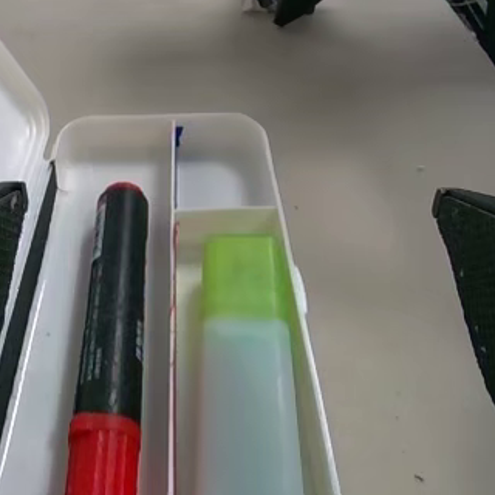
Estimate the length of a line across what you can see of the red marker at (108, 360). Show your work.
Actual span ≈ 1.8 cm
Edge pixels: (80, 358), (140, 363)
Span in pixels = √((140 - 80)² + (363 - 358)²) = 60 px
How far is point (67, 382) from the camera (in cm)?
18.9
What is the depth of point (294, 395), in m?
0.173
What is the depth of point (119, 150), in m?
0.271
